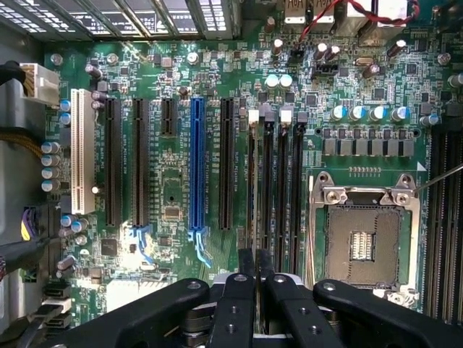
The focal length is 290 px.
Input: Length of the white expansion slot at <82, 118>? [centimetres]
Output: Roughly 8 centimetres at its longest.
